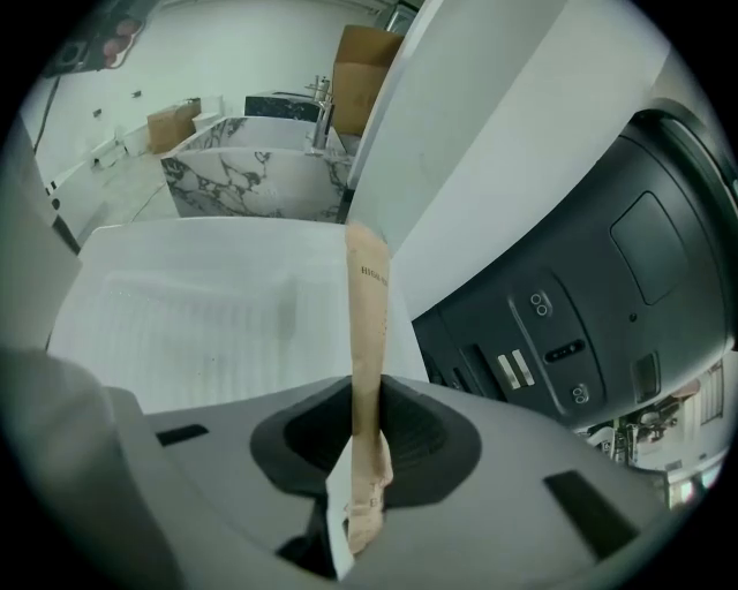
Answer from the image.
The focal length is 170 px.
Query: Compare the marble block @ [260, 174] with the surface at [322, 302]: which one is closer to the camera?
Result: The surface at [322, 302].
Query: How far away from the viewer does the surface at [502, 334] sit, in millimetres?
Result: Around 343 millimetres.
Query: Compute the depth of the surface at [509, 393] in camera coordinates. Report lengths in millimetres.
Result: Around 339 millimetres.
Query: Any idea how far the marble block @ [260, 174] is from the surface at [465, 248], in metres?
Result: Around 0.455 metres.
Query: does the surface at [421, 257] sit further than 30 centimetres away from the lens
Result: No.
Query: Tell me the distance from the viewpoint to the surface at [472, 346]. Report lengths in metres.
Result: Around 0.414 metres.
